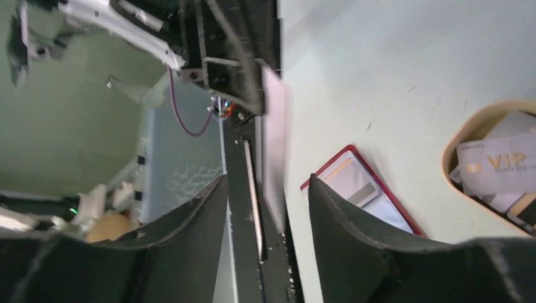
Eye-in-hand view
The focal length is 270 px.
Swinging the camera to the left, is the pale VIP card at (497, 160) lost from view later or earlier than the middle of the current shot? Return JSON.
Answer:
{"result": "earlier"}
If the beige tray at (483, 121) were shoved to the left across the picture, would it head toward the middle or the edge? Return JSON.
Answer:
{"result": "the middle"}
